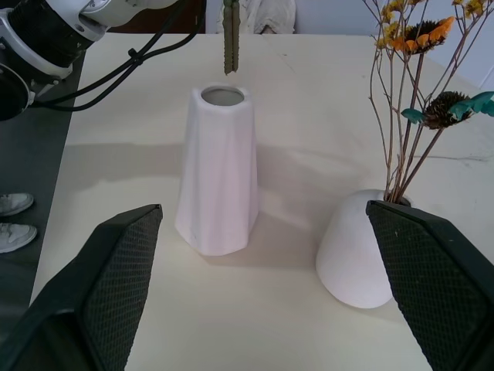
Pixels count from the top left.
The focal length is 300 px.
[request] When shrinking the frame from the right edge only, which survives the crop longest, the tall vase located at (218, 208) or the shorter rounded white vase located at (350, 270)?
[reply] the tall vase
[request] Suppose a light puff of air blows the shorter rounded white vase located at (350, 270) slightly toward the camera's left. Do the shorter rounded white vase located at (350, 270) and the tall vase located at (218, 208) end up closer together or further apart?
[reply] closer together
